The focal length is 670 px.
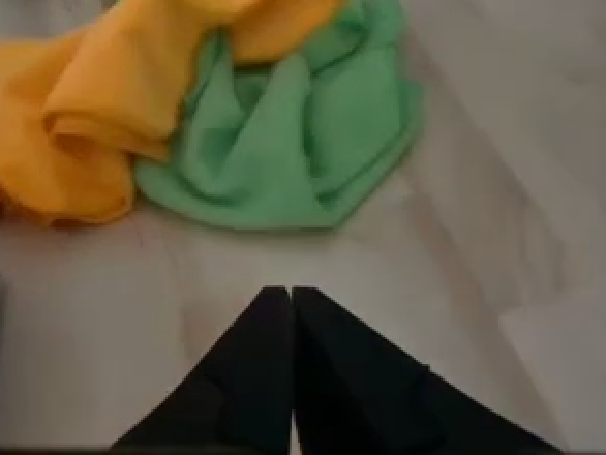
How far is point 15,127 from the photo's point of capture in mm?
373

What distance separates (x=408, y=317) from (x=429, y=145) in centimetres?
10.8

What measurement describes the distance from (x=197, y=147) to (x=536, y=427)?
0.698ft

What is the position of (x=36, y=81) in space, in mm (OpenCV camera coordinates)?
(-163, -89, 392)

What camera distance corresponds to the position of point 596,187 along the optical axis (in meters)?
0.352

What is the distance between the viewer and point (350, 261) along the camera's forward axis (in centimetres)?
34.3

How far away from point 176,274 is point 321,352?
0.911 feet

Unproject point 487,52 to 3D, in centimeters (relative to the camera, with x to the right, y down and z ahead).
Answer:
(11.1, -10.7, 41.9)

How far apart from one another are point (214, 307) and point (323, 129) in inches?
4.35

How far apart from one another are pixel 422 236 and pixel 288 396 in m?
0.283

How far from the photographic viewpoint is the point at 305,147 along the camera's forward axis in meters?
0.357

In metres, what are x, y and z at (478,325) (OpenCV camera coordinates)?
(0.079, 0.045, 0.315)

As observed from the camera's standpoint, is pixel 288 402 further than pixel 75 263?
No

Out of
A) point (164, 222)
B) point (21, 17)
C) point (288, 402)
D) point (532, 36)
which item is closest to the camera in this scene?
point (288, 402)

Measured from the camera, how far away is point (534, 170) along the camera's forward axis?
362mm

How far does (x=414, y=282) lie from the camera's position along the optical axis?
33.2 cm

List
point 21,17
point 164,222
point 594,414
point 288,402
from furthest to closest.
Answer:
point 21,17, point 164,222, point 594,414, point 288,402

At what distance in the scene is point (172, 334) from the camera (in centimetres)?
33.1

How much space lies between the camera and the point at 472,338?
313 millimetres

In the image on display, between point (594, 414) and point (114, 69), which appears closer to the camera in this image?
point (594, 414)

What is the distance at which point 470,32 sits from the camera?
431mm

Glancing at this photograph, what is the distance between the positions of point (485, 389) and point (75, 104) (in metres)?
0.239

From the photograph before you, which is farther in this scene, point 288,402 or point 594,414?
point 594,414
